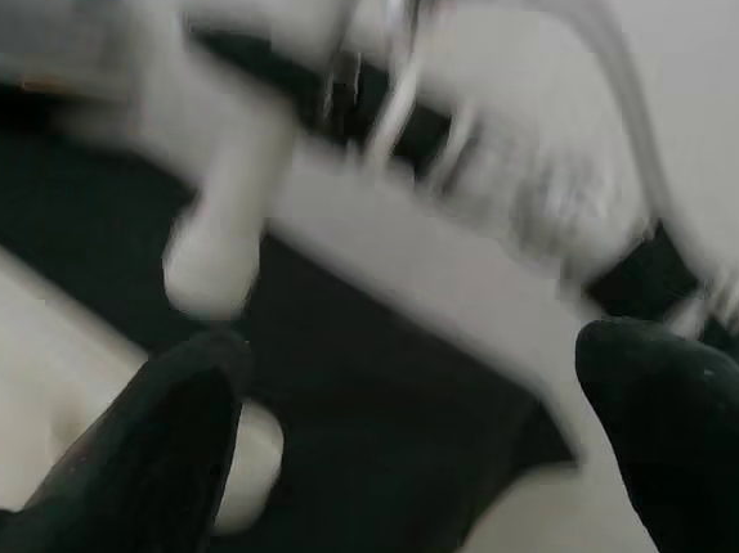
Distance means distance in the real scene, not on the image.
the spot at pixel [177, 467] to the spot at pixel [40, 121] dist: 94.3 centimeters
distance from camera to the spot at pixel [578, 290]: 27.4 centimeters
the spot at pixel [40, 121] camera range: 82.6 centimeters
